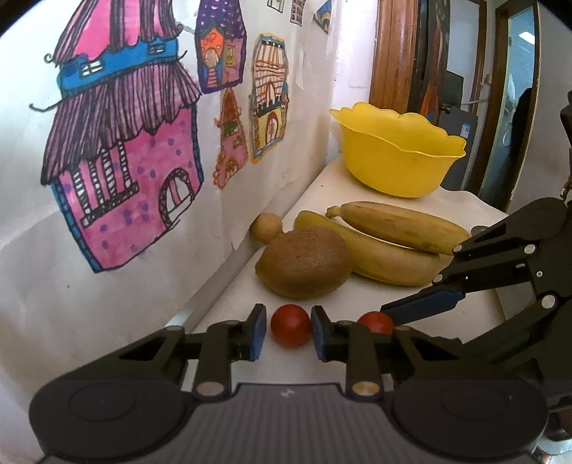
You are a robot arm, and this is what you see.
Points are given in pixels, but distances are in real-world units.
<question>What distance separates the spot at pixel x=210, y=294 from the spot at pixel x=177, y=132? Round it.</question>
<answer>11 cm</answer>
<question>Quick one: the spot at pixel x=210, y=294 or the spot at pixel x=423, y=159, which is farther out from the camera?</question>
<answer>the spot at pixel x=423, y=159</answer>
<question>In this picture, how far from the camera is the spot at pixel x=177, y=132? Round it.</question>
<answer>10 cm</answer>
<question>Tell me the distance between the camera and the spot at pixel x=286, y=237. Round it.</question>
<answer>18 cm</answer>
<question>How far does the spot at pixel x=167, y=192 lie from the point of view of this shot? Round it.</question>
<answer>11 cm</answer>
